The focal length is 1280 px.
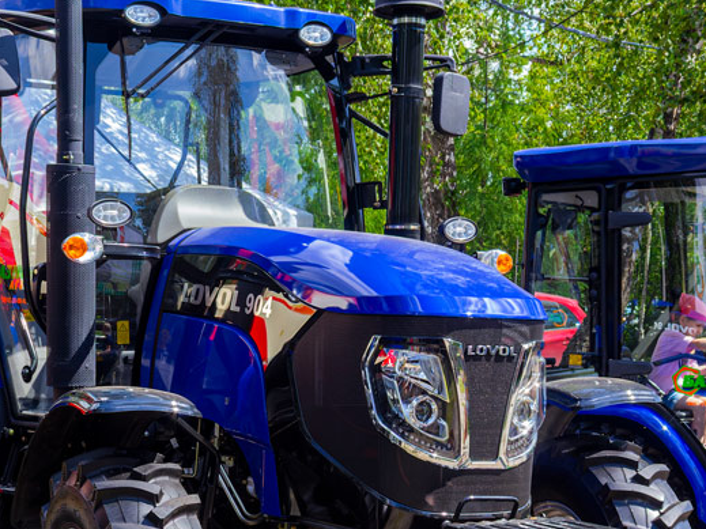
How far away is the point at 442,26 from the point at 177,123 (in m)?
12.8

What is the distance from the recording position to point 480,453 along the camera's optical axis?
3679mm

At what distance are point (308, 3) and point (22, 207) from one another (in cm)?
1461

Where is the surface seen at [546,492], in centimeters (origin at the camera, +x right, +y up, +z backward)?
(75, -89, -496)

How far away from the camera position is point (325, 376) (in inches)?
145

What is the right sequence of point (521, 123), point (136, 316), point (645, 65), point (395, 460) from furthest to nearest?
1. point (521, 123)
2. point (645, 65)
3. point (136, 316)
4. point (395, 460)

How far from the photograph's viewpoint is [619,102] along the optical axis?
16459 millimetres

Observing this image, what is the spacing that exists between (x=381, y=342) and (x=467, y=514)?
560 mm

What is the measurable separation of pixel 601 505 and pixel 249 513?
1268 millimetres

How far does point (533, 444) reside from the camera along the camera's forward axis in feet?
12.7

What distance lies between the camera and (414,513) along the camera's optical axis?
360 cm

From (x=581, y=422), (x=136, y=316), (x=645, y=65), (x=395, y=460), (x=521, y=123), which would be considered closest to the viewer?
(x=395, y=460)

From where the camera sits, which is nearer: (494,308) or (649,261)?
(494,308)

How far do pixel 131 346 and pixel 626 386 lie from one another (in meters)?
2.26

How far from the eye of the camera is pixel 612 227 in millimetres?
6669

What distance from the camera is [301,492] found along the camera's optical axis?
379 cm

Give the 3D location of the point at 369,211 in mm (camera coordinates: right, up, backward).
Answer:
(63, 205, -5065)

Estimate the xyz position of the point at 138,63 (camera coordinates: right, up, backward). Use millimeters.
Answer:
(-774, 720, -4648)

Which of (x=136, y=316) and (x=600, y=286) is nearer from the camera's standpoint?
(x=136, y=316)

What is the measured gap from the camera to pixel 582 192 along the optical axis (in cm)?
685

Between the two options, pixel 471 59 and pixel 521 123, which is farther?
pixel 521 123

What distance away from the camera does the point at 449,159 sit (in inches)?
730

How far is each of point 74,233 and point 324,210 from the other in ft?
3.45
